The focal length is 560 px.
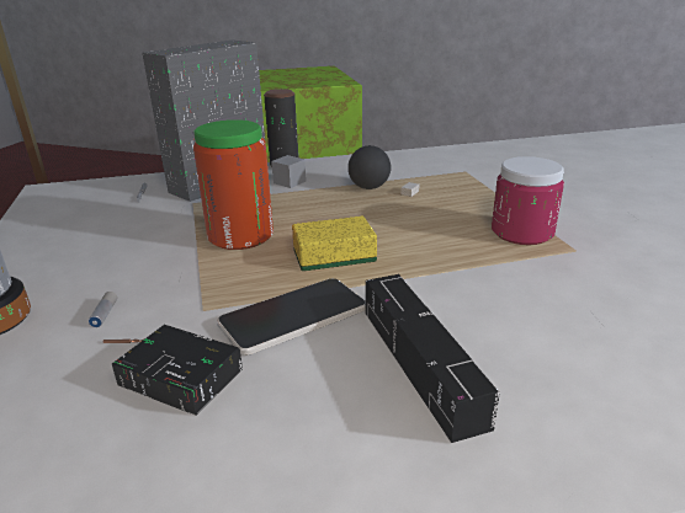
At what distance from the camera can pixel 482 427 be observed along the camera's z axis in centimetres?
43.5

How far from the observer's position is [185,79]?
816mm

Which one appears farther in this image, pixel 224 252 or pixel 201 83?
pixel 201 83

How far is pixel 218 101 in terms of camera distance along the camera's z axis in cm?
87.1

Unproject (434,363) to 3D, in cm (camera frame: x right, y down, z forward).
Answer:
(7.5, 8.8, 45.3)

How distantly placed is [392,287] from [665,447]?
268 millimetres

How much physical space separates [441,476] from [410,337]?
0.122m

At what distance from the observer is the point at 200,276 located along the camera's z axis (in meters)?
0.672

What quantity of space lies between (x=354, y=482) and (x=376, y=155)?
0.572m

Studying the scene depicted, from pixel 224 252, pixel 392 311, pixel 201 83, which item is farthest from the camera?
pixel 201 83

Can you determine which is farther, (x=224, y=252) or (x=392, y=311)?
(x=224, y=252)

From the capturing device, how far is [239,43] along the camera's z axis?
88.3cm

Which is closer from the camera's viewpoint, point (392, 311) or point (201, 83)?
point (392, 311)

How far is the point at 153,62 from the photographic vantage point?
80.8cm

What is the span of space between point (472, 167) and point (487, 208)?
0.188 meters

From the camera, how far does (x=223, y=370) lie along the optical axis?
48.9 centimetres

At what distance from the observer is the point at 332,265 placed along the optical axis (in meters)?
0.681

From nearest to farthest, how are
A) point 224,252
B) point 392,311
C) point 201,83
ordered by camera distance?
point 392,311
point 224,252
point 201,83

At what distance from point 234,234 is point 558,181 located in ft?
1.356

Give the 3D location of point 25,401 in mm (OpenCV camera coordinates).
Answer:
(-277, 127, 486)

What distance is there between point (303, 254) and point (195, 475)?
0.310 m

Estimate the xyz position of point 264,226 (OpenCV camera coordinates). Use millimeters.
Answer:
(-102, -39, 731)

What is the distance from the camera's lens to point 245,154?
0.673m
